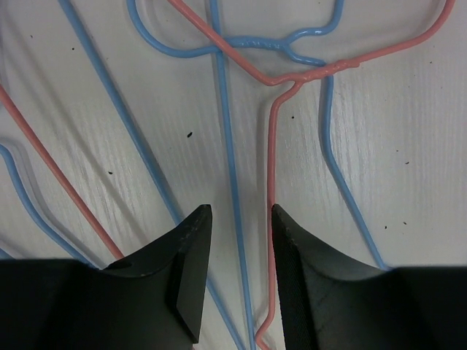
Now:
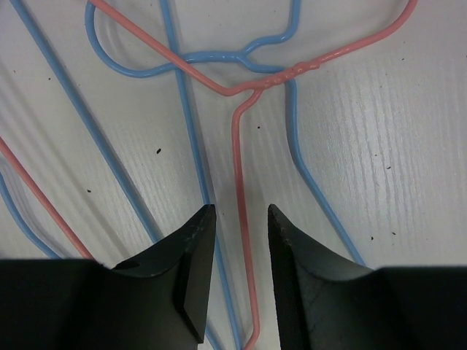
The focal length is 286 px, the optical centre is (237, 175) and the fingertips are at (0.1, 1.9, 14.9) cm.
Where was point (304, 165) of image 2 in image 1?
[332, 157]
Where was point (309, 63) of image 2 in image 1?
[350, 61]
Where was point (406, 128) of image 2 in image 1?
[427, 128]
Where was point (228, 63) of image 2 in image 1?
[270, 50]
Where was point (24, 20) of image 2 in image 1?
out of view
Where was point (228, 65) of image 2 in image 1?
[269, 53]
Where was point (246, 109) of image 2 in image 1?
[286, 100]
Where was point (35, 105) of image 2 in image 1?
[54, 76]
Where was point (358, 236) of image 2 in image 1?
[374, 225]
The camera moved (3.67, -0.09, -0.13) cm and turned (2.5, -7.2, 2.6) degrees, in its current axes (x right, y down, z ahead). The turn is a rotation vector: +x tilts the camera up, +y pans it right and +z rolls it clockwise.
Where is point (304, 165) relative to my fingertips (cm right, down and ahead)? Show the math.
Same point in image 1: (332, 157)
Lens distortion: small
With the camera's turn undone = (332, 157) rotated by (-2.5, 7.2, -2.6) degrees = (373, 164)
Parallax in x = 373 - 304 = 69 px
Pixels from centre = 373 - 237 = 136 px
Depth = (focal length * move right - pixels from centre * move ahead) / parallax = (286 * 3.67 - 136 * (-0.13)) / 69 = (1049.62 - (-17.68)) / 69 = 1067.3 / 69 = 15.5 cm
Right of the camera = (x - centre x) * depth / focal length = (304 - 237) * 15.5 / 286 = 3.6 cm
Down from the camera = (y - centre y) * depth / focal length = (165 - 175) * 15.5 / 286 = -0.5 cm
Offset = (right, down, depth) - fingertips = (3.6, -0.5, 15.5) - (0.1, 1.9, 14.9) = (3.5, -2.4, 0.6) cm
If I closed now, would that point be between the fingertips? no
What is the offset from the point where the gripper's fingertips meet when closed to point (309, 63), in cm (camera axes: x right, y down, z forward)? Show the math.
Same point in image 1: (350, 61)
Lens distortion: small
With the camera's turn undone = (350, 61) rotated by (-2.5, 7.2, -2.6) degrees = (386, 63)
Parallax in x = 386 - 309 = 77 px
Pixels from centre = 386 - 237 = 149 px
Depth = (focal length * move right - pixels from centre * move ahead) / parallax = (286 * 3.67 - 149 * (-0.13)) / 77 = (1049.62 - (-19.37)) / 77 = 1068.99 / 77 = 13.9 cm
Right of the camera = (x - centre x) * depth / focal length = (309 - 237) * 13.9 / 286 = 3.5 cm
Down from the camera = (y - centre y) * depth / focal length = (63 - 175) * 13.9 / 286 = -5.4 cm
Offset = (right, down, depth) - fingertips = (3.5, -5.4, 13.9) - (0.1, 1.9, 14.9) = (3.4, -7.3, -1.0) cm
If I closed now, would that point be between the fingertips? no
